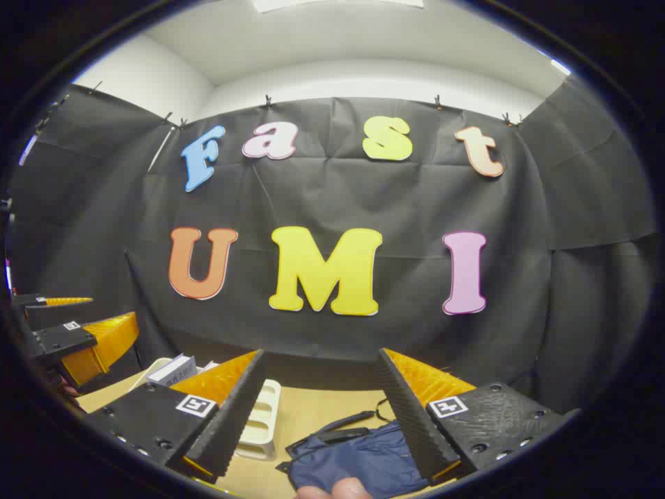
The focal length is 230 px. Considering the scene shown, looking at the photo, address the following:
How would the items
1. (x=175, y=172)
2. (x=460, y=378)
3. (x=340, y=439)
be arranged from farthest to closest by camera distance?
1. (x=175, y=172)
2. (x=460, y=378)
3. (x=340, y=439)

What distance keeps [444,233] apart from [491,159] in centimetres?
49.2

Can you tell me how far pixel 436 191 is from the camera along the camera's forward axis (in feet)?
2.459

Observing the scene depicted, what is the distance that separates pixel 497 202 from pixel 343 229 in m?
0.629

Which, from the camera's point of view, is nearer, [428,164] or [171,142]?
[428,164]

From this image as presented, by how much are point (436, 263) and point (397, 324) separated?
255mm

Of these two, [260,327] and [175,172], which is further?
[175,172]

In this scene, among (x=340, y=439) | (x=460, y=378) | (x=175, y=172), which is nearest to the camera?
(x=340, y=439)

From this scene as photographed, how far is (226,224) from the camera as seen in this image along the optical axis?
79.1cm

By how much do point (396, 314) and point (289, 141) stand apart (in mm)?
838

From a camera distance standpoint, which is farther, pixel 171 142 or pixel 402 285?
pixel 171 142

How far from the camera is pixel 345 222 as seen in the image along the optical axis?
0.756 m

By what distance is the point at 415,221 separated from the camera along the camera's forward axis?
73.7 cm

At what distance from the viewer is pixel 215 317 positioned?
2.361 feet

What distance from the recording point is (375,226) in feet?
2.442

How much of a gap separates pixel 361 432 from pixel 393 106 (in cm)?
139.7

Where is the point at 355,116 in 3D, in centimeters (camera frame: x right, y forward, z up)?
(10.5, 82.9, 65.0)

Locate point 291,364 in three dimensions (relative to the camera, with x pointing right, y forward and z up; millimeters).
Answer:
(-139, 689, -446)

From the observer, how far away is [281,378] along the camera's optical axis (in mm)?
692

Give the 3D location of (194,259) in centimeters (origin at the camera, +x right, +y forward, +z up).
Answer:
(-53.2, 76.9, -3.2)

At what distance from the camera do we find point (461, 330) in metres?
0.650

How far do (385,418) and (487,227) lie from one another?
82.9 cm

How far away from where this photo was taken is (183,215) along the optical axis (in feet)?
2.676
